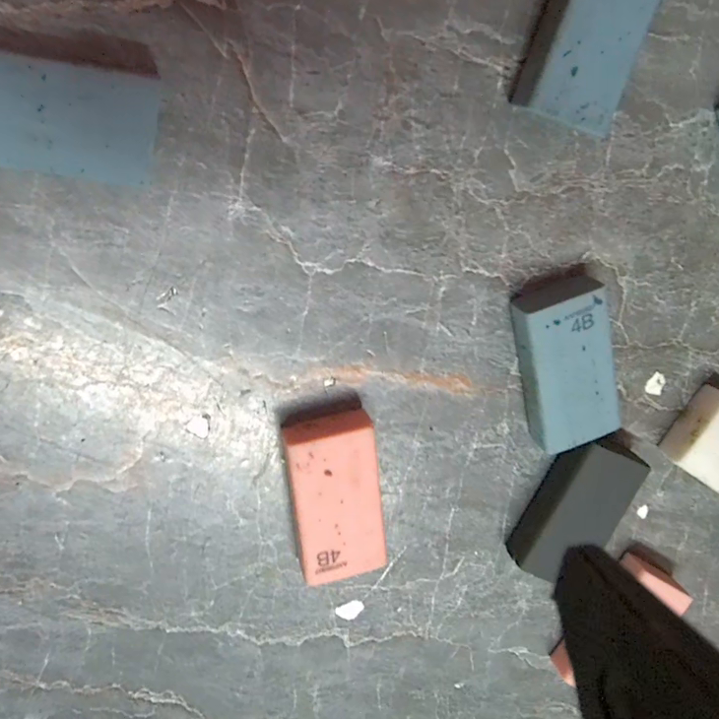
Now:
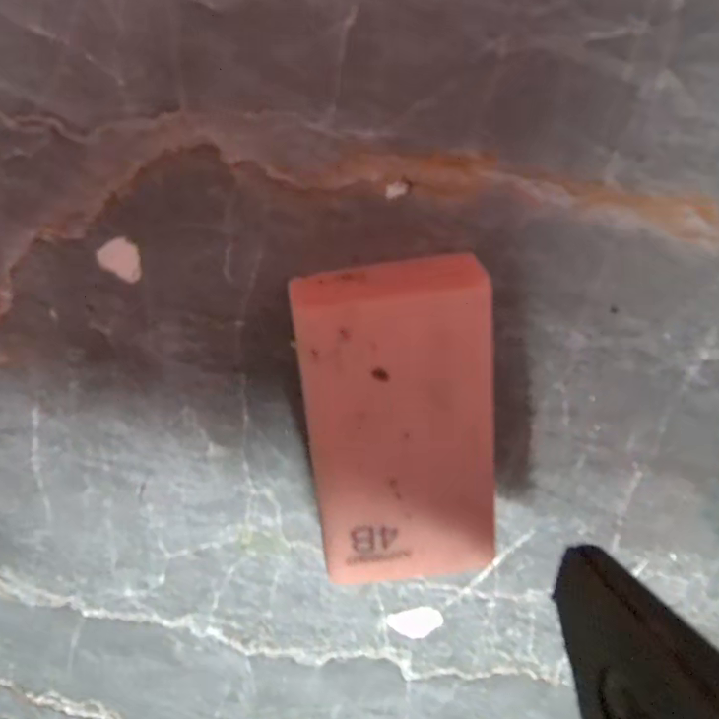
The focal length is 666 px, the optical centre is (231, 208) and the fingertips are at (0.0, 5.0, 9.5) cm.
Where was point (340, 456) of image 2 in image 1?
[309, 515]
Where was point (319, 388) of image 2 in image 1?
[299, 482]
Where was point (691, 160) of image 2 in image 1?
[455, 359]
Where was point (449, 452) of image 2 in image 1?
[362, 508]
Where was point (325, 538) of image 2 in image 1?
[302, 563]
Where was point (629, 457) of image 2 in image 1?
[447, 501]
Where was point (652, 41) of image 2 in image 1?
[431, 312]
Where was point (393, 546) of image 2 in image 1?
[338, 560]
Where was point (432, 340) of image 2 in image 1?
[351, 453]
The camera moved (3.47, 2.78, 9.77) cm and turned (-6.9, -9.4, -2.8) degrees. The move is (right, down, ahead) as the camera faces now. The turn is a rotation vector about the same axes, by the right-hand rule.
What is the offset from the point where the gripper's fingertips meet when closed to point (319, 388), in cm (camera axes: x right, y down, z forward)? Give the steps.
Match in image 1: (299, 482)
Lens distortion: small
With the camera's turn undone = (299, 482) rotated by (6.9, 9.4, 2.8) degrees = (396, 404)
Disparity in x = 396 - 319 = 77 px
Pixels from centre = 396 - 231 = 165 px
Depth = (focal length * move right - pixels from centre * move ahead) / disparity = (666 * 3.47 - 165 * 9.77) / 77 = (2311.02 - 1612.05) / 77 = 698.97 / 77 = 9.1 cm
Right of the camera ≈ 1.2 cm
Down from the camera ≈ 2.3 cm
Offset = (right, down, depth) - fingertips = (1.2, 2.3, 9.1) - (0.0, 5.0, 9.5) = (1.2, -2.7, -0.4) cm
Would the fingertips close on that exact spot? no
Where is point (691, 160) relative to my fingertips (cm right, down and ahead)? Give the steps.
Match in image 1: (455, 359)
Lens distortion: small, but non-square pixels can throw off triangulation
Depth by eye ≈ 8.7 cm
Right of the camera = (x - centre x) * depth / focal length = (691 - 231) * 8.7 / 666 = 6.0 cm
Down from the camera = (y - centre y) * depth / focal length = (160 - 208) * 8.7 / 666 = -0.6 cm
Offset = (right, down, depth) - fingertips = (6.0, -0.6, 8.7) - (0.0, 5.0, 9.5) = (6.0, -5.6, -0.8) cm
Would the fingertips close on that exact spot? no
